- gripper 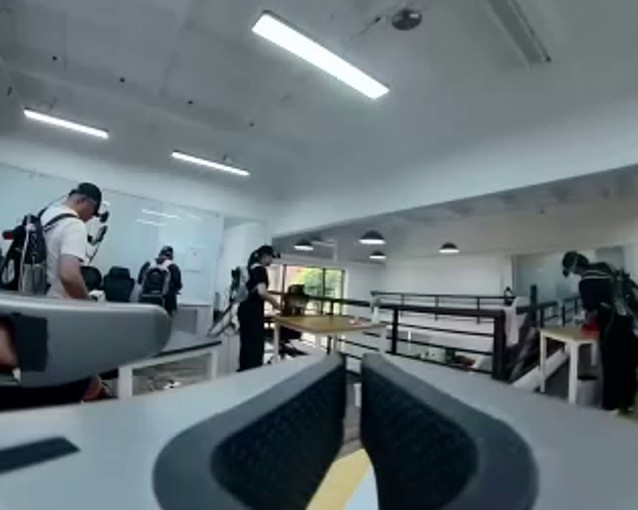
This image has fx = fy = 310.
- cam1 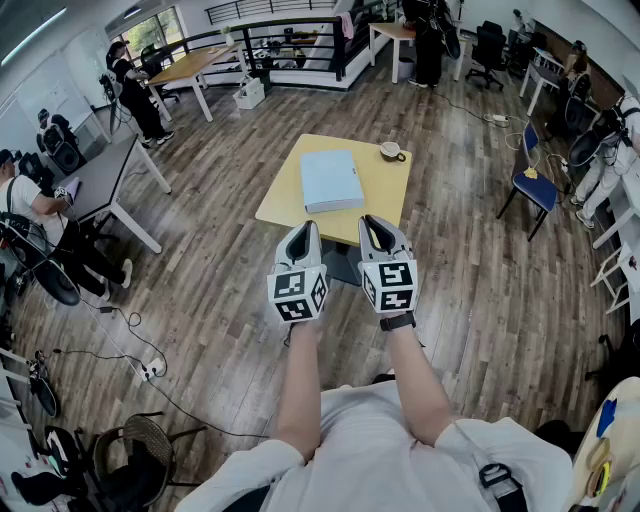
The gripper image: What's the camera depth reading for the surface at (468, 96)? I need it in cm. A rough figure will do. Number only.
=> 294
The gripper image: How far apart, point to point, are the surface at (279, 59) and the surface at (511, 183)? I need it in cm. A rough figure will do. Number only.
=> 295
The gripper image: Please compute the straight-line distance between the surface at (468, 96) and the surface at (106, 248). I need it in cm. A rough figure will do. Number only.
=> 581
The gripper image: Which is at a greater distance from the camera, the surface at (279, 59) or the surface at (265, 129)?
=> surface at (265, 129)
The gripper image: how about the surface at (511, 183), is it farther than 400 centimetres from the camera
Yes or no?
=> No.
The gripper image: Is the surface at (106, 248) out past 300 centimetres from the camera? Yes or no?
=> Yes.
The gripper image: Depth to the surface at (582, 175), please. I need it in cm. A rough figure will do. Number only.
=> 199
